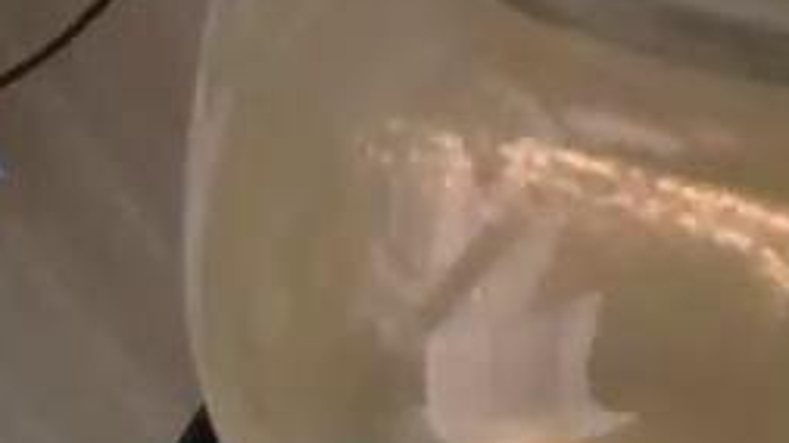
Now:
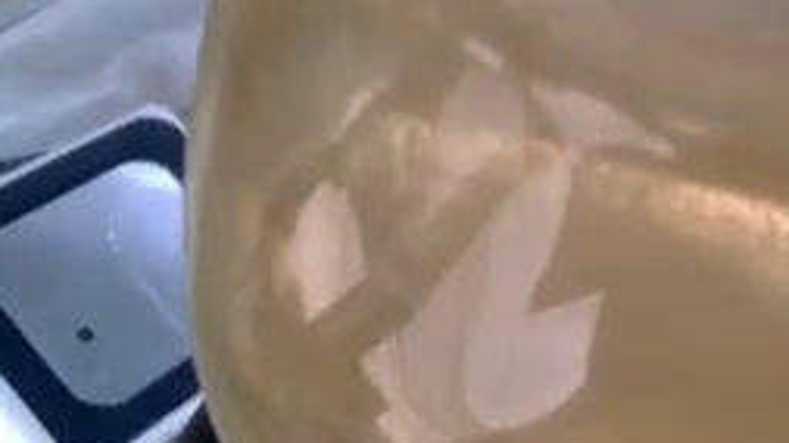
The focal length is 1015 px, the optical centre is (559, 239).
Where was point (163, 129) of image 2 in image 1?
out of view
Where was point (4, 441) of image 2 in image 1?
out of view
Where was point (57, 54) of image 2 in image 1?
out of view
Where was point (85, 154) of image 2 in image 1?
out of view
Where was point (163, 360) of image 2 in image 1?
out of view
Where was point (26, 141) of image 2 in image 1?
out of view
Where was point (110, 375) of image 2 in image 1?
out of view
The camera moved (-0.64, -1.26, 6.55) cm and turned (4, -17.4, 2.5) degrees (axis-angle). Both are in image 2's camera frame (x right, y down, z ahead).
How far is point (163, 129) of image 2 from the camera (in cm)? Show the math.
Same point in image 1: out of view, so can't triangulate
Depth by eye ≈ 33.2 cm
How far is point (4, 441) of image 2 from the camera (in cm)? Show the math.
Same point in image 1: out of view, so can't triangulate
Depth by eye ≈ 28.7 cm
